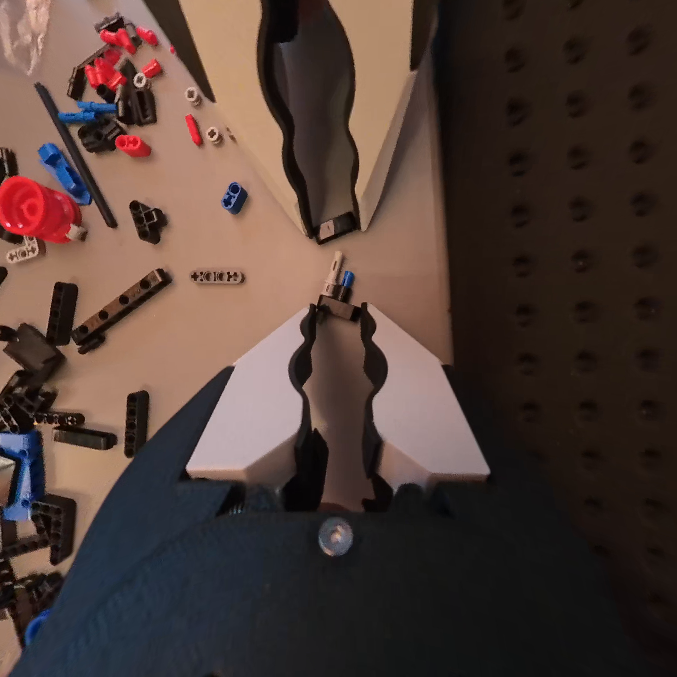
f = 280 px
Prompt: Which is closest to the camera between the spot at pixel (x=326, y=447) and the spot at pixel (x=519, y=187)?
Response: spot at pixel (x=519, y=187)

Prompt: Which is closest to the camera between the spot at pixel (x=649, y=411) and the spot at pixel (x=79, y=245)?
Response: spot at pixel (x=649, y=411)

Prompt: Which is closest to the camera between the spot at pixel (x=485, y=373) and the spot at pixel (x=115, y=114)?
Response: spot at pixel (x=485, y=373)

Prompt: What is the distance between the camera and the spot at pixel (x=348, y=393) in millimeters?
Response: 158

Prompt: How far do you reckon the spot at pixel (x=326, y=447) is from the spot at pixel (x=79, y=245) in millimeters?
Response: 193

Prompt: Say how far the spot at pixel (x=348, y=393) is from the spot at pixel (x=649, y=411). I need it in millimeters.
Response: 133

